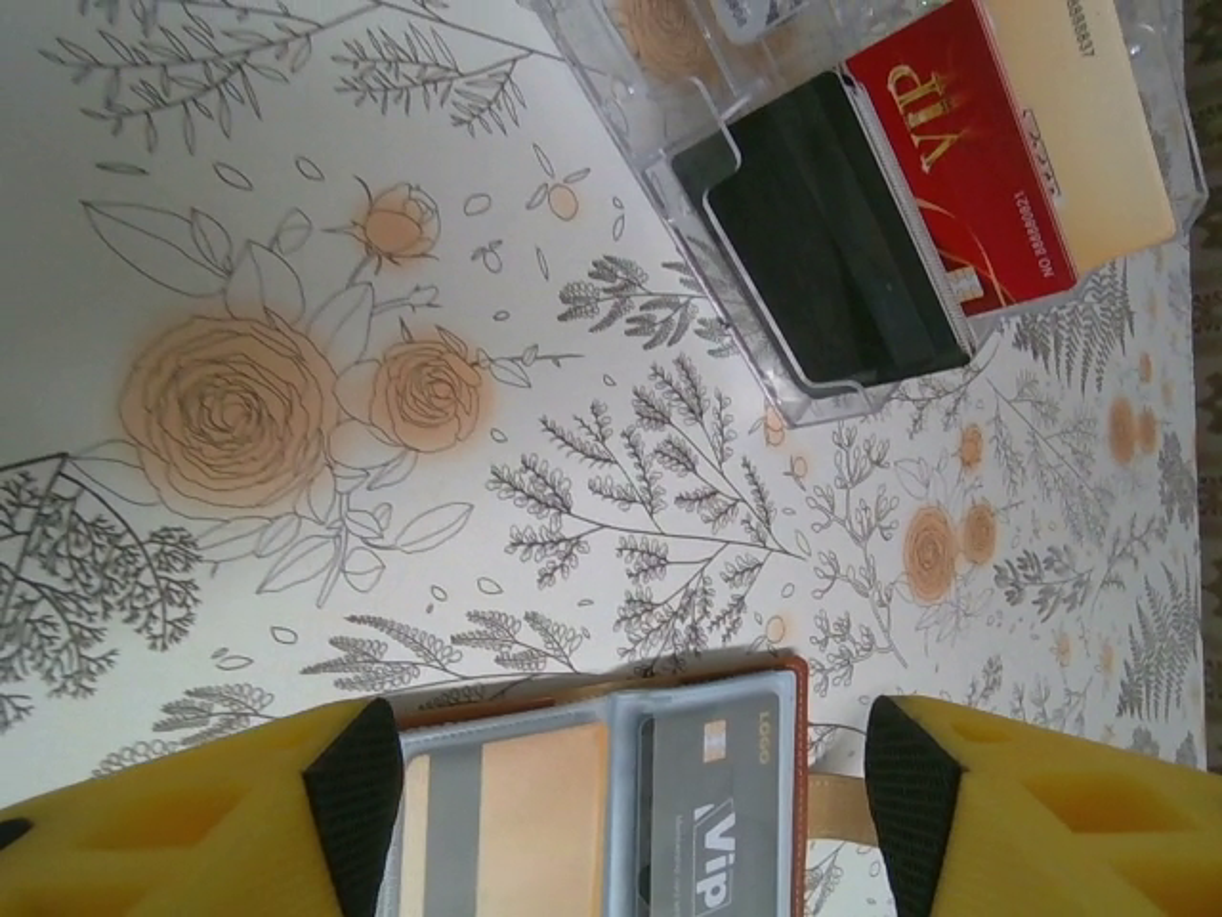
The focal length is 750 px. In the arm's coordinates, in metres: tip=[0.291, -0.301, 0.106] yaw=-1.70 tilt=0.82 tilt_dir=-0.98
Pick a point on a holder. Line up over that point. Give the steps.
Holder: pixel (631, 805)
Going straight down, the gripper lands at: (372, 635)
Error right in the picture ≈ 0.065 m
Error up in the picture ≈ -0.050 m
Picture right, in the arm's axes = (cos(yaw), sin(yaw)) = (cos(-1.70), sin(-1.70)) = (-0.129, -0.992)
Picture up, in the arm's axes = (-sin(yaw), cos(yaw)) = (0.992, -0.129)
Move = error right · picture right + error up · picture up = 0.065 · (-0.129, -0.992) + (-0.050) · (0.992, -0.129) = (-0.058, -0.058) m
Target = tip + move = (0.291, -0.301) + (-0.058, -0.058) = (0.233, -0.359) m
Length of the move = √((-0.058)² + (-0.058)²) = 0.082 m
Lined up before moving (within 0.02 m)? 0.082 ≥ 0.02, so no
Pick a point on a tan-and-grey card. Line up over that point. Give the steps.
Tan-and-grey card: pixel (506, 824)
Going straight down, the gripper lands at: (372, 635)
Error right in the picture ≈ 0.028 m
Error up in the picture ≈ -0.046 m
Picture right, in the arm's axes = (cos(yaw), sin(yaw)) = (cos(-1.70), sin(-1.70)) = (-0.129, -0.992)
Picture up, in the arm's axes = (-sin(yaw), cos(yaw)) = (0.992, -0.129)
Move = error right · picture right + error up · picture up = 0.028 · (-0.129, -0.992) + (-0.046) · (0.992, -0.129) = (-0.049, -0.022) m
Target = tip + move = (0.291, -0.301) + (-0.049, -0.022) = (0.242, -0.323) m
Length of the move = √((-0.049)² + (-0.022)²) = 0.054 m
Lined up before moving (within 0.02 m)? 0.054 ≥ 0.02, so no
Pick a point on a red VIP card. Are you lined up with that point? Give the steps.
Red VIP card: pixel (965, 155)
Going straight down, the gripper lands at: (372, 635)
Error right in the picture ≈ 0.133 m
Error up in the picture ≈ 0.120 m
Picture right, in the arm's axes = (cos(yaw), sin(yaw)) = (cos(-1.70), sin(-1.70)) = (-0.129, -0.992)
Picture up, in the arm's axes = (-sin(yaw), cos(yaw)) = (0.992, -0.129)
Move = error right · picture right + error up · picture up = 0.133 · (-0.129, -0.992) + 0.120 · (0.992, -0.129) = (0.102, -0.147) m
Target = tip + move = (0.291, -0.301) + (0.102, -0.147) = (0.393, -0.448) m
Length of the move = √(0.102² + (-0.147)²) = 0.179 m
Lined up (within 0.02 m)? 0.179 ≥ 0.02, so no
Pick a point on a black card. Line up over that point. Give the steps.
Black card: pixel (831, 237)
Going straight down, the gripper lands at: (372, 635)
Error right in the picture ≈ 0.114 m
Error up in the picture ≈ 0.102 m
Picture right, in the arm's axes = (cos(yaw), sin(yaw)) = (cos(-1.70), sin(-1.70)) = (-0.129, -0.992)
Picture up, in the arm's axes = (-sin(yaw), cos(yaw)) = (0.992, -0.129)
Move = error right · picture right + error up · picture up = 0.114 · (-0.129, -0.992) + 0.102 · (0.992, -0.129) = (0.086, -0.126) m
Target = tip + move = (0.291, -0.301) + (0.086, -0.126) = (0.377, -0.427) m
Length of the move = √(0.086² + (-0.126)²) = 0.153 m
Lined up before moving (within 0.02 m)? 0.153 ≥ 0.02, so no
